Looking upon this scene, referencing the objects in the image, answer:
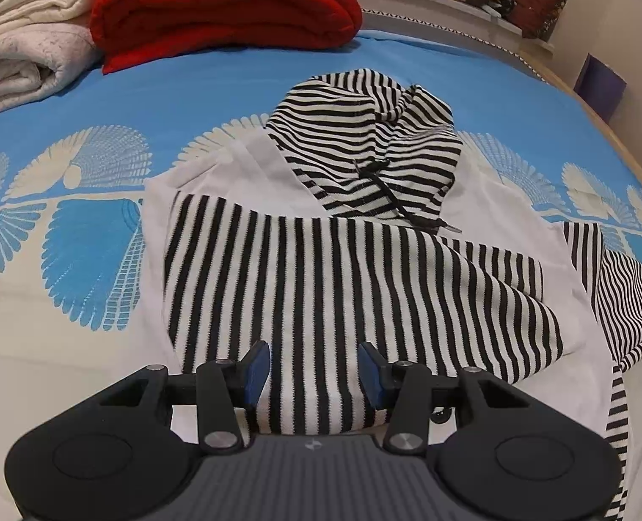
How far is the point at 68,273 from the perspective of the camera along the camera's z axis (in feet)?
0.796

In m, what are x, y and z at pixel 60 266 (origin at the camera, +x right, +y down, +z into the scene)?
(-0.274, 0.002, 0.245)

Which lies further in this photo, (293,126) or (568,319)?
(293,126)

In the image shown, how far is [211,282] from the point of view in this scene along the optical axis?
0.247m

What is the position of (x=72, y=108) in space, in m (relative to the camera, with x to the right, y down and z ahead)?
(-0.463, -0.293, 0.395)

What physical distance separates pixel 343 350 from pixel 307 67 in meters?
0.518

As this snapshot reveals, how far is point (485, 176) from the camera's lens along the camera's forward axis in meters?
0.368

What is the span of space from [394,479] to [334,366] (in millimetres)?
178

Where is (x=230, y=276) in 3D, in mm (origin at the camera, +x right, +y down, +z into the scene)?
(-76, 13, 252)

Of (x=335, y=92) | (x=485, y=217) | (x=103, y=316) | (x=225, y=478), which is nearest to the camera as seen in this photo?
(x=225, y=478)

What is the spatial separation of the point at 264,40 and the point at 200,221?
1.656ft

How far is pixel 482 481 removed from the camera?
1.65 inches

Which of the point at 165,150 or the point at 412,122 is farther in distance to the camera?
the point at 412,122

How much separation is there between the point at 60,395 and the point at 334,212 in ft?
1.057

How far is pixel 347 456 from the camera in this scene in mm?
54

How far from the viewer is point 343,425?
0.639 ft

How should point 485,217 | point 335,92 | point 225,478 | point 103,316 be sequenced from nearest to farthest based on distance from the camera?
point 225,478
point 103,316
point 485,217
point 335,92

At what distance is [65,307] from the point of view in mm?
224

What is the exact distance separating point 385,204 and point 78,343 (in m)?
0.332

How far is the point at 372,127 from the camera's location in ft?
1.233

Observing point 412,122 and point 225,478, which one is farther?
point 412,122

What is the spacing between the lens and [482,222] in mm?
327

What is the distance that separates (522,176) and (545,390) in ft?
1.115
